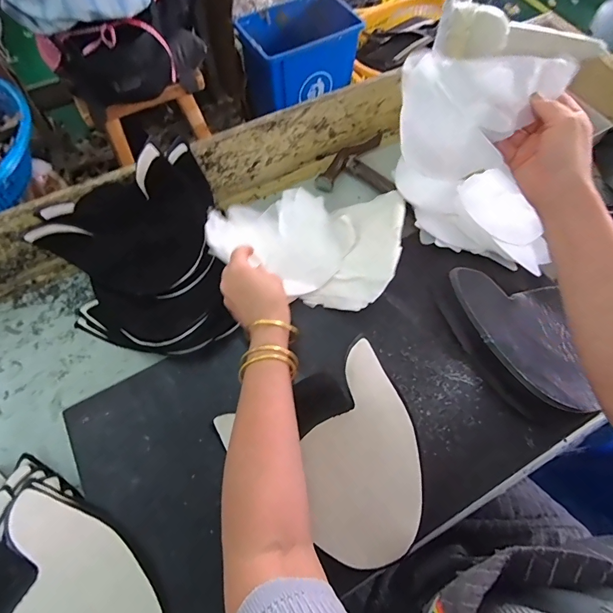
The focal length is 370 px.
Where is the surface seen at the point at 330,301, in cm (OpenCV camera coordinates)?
(3.0, -0.6, 47.0)

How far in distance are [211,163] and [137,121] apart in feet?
4.487

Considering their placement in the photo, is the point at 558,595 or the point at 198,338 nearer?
the point at 558,595

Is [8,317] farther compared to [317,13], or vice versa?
[317,13]

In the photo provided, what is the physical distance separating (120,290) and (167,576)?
33.7 cm

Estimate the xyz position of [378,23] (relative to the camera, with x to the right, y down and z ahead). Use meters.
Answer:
(0.328, -1.280, 1.687)

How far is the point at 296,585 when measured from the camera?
0.783 ft

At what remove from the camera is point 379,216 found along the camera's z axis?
52.3cm

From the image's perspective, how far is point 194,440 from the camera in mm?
404

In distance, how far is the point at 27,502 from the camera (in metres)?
0.368

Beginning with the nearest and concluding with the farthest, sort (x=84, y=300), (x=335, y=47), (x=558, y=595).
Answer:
1. (x=558, y=595)
2. (x=84, y=300)
3. (x=335, y=47)

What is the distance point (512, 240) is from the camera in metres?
0.473

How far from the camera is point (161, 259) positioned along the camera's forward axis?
0.515 metres

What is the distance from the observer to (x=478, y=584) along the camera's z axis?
0.227 metres

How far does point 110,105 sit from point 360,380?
1052 millimetres

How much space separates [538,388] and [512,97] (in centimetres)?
31.3

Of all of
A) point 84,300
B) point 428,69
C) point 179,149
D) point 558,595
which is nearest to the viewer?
point 558,595

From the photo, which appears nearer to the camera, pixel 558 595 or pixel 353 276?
pixel 558 595

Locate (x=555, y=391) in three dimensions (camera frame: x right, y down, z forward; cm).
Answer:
(27.4, 9.4, 41.1)

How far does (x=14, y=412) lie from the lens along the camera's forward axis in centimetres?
45.5

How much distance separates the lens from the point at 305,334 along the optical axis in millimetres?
453

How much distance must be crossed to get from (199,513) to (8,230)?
1.316 ft

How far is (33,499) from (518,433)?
502 millimetres
